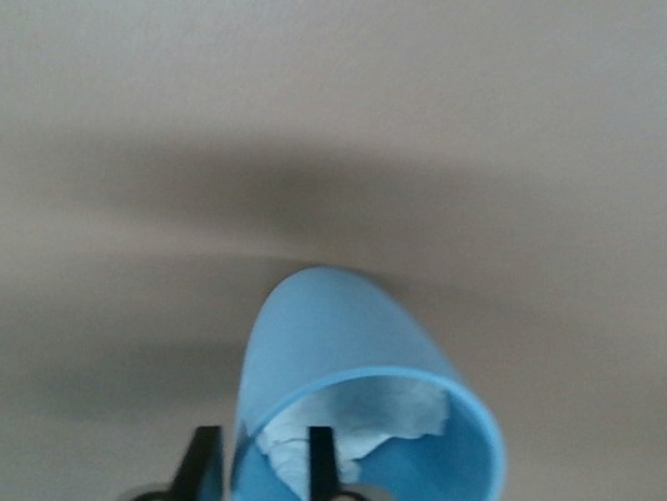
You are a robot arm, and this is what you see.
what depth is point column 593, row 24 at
~0.235m
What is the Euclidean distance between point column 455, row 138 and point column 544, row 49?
~0.049m
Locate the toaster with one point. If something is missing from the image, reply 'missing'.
missing
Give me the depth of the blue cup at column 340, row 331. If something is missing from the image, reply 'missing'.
~0.185m
